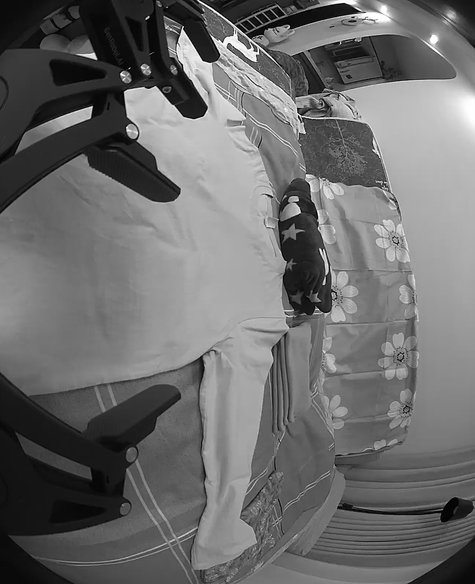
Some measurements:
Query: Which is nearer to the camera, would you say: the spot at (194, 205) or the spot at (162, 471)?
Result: spot at (162, 471)
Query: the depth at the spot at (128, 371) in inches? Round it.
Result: 7
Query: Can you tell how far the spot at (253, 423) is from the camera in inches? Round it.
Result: 12
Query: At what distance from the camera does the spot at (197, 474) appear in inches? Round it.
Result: 9
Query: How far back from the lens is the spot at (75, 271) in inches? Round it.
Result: 6
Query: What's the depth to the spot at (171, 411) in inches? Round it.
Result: 9
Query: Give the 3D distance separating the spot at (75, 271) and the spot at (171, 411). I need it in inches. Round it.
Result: 7
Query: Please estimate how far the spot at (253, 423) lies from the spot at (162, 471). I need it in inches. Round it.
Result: 7
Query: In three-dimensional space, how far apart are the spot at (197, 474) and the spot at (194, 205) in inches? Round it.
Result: 14
